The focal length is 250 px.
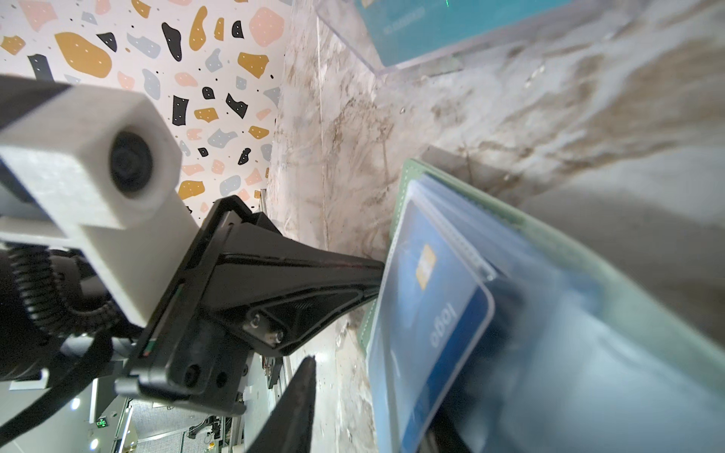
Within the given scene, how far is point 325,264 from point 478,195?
0.069m

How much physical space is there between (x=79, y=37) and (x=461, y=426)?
26.11 inches

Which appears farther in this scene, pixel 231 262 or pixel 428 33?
pixel 231 262

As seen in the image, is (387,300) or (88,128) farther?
(387,300)

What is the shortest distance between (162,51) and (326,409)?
57.6 cm

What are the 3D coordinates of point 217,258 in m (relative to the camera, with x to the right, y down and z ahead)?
(-0.066, 0.015, 0.120)

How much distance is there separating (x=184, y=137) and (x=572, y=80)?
0.627 metres

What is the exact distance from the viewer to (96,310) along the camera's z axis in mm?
124

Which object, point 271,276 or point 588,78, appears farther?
point 271,276

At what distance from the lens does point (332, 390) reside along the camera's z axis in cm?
18.6

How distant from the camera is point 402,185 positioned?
0.123 metres

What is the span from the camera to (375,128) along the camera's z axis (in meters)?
0.153

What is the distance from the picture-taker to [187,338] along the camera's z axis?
10.0cm

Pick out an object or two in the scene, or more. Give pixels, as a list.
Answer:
- dark blue credit card (427,298)

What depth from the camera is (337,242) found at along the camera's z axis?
194 millimetres

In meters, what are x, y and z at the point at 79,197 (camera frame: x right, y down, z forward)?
(-0.074, -0.006, 0.068)

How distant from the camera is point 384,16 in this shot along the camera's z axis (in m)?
0.106

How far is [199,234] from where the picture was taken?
0.456 ft
